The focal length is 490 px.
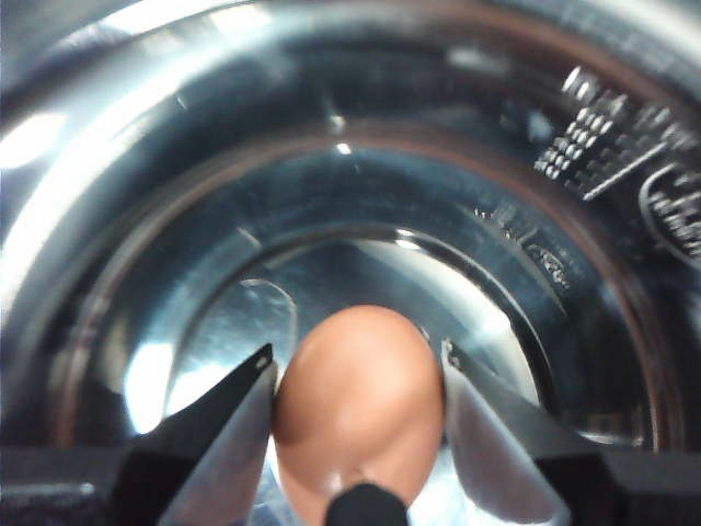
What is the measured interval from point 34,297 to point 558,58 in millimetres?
149

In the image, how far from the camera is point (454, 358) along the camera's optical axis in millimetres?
121

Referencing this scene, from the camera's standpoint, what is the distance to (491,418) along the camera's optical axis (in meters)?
0.095

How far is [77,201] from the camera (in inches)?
5.41

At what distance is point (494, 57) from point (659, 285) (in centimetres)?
7.2

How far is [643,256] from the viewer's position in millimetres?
128

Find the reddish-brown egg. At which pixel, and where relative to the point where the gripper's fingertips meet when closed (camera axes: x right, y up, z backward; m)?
[356, 407], offset (0.000, -0.006, 0.026)

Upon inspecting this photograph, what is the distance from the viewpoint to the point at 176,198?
0.161 meters

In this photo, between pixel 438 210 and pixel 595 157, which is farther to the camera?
pixel 438 210

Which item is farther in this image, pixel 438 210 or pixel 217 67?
pixel 438 210

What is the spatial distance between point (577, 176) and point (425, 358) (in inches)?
2.43

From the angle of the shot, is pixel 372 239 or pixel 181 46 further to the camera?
pixel 372 239

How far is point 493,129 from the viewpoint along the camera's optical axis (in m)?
0.135

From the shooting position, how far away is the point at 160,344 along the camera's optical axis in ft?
0.597

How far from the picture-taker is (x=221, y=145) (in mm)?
154

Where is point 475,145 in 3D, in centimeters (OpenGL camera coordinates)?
(3.4, 3.4, -14.5)

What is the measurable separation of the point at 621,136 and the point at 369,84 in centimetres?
6.5

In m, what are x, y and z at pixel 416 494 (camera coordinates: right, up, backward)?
(0.013, -0.053, -0.112)
